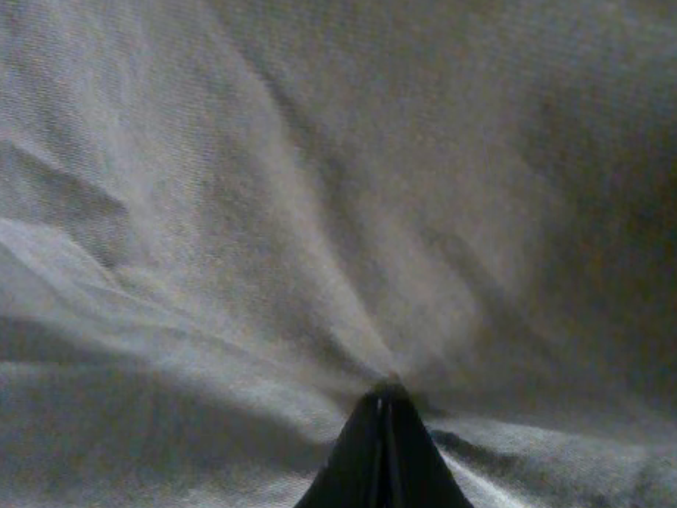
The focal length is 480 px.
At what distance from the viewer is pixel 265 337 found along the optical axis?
104 millimetres

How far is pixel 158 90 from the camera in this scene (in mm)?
88

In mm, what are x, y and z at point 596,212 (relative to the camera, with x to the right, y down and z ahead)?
(38, -6, 66)

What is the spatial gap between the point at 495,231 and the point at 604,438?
0.046 meters

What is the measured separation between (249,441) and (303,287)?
0.053 metres

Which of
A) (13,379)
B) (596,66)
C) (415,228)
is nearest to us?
(596,66)

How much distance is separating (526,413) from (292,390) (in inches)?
2.07

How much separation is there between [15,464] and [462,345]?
0.475 ft

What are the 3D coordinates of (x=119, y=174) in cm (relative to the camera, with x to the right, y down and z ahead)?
(-4.4, -1.6, 10.0)

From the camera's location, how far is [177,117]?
0.088m

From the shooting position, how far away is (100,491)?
0.144 m

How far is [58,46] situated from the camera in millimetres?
94

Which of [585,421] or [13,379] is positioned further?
[13,379]

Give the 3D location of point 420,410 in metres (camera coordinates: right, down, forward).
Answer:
(0.017, 0.033, 0.099)

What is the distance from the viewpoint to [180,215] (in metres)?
0.097

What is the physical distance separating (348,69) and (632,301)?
0.056m

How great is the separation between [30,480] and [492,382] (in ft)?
0.473

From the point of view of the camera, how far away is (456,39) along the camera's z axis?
0.062m

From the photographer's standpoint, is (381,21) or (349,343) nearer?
(381,21)

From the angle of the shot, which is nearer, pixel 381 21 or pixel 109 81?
pixel 381 21

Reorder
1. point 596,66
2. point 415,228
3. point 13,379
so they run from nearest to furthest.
point 596,66 < point 415,228 < point 13,379

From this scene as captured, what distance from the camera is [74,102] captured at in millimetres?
98

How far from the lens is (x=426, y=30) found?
0.063 m
